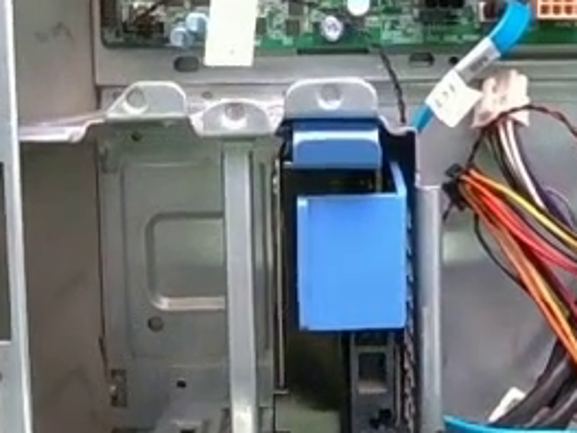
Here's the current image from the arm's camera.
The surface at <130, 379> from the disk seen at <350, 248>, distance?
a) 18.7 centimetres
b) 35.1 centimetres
a
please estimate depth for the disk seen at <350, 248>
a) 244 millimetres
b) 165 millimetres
b
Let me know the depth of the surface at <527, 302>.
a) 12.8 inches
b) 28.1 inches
a
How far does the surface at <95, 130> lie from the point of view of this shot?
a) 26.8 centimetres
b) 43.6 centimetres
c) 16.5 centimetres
c
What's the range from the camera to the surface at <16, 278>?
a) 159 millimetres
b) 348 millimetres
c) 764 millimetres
a
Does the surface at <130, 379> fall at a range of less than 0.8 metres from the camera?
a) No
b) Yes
b
